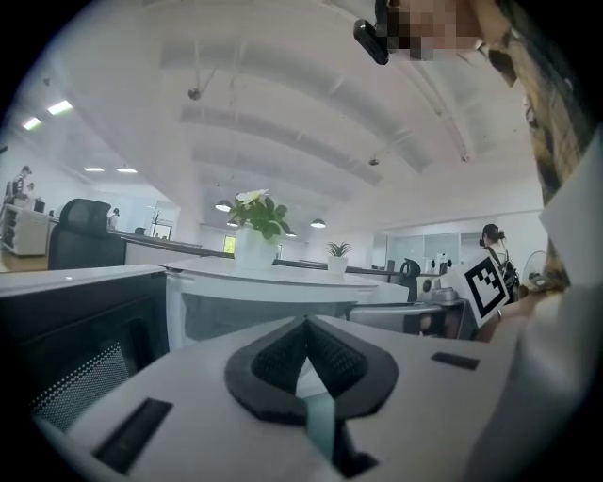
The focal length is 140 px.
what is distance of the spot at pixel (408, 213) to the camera ~341 centimetres.
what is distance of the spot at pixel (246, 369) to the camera ~4 centimetres.
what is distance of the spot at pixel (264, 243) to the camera ~23 centimetres.
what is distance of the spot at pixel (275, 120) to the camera ~241 centimetres.
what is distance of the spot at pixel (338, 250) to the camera ~36 centimetres.
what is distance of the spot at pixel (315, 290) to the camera ~21 centimetres.
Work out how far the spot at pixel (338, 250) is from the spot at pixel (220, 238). ~604 centimetres.
